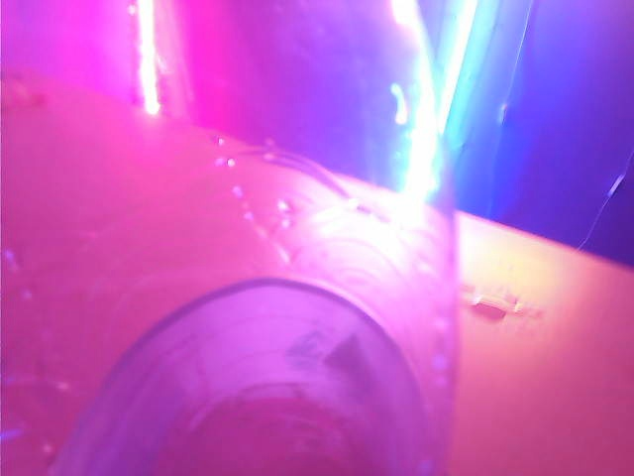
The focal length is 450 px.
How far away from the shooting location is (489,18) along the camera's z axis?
149.5 centimetres

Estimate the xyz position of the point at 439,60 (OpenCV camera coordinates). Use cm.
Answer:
(41.3, -62.2, 160.4)

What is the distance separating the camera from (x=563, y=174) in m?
1.506

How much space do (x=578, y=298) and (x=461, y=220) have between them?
16.3 cm

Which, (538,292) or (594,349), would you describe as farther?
(538,292)

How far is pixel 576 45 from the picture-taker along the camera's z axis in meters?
1.386

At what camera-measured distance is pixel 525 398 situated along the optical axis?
30.6 centimetres

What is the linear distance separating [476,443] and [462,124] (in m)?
1.525

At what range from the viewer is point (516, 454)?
0.873 ft

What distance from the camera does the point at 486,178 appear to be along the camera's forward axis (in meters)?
1.655

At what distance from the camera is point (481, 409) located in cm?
29.3

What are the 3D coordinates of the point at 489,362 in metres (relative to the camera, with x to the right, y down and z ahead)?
(0.123, 0.092, 0.332)

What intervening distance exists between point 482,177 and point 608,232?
441 millimetres

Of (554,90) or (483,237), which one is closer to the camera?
(483,237)

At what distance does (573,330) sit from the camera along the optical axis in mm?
380

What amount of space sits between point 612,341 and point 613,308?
0.057 metres

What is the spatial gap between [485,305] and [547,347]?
0.058m

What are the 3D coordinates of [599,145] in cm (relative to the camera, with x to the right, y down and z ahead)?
(87.1, -28.7, 142.2)

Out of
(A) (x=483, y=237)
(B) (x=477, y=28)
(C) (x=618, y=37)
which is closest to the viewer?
(A) (x=483, y=237)

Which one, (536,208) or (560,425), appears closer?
(560,425)

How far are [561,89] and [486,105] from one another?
231 mm

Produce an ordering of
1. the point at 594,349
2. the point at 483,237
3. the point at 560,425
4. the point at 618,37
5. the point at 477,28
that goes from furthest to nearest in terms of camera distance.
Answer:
the point at 477,28 → the point at 618,37 → the point at 483,237 → the point at 594,349 → the point at 560,425

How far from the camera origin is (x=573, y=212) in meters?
1.529
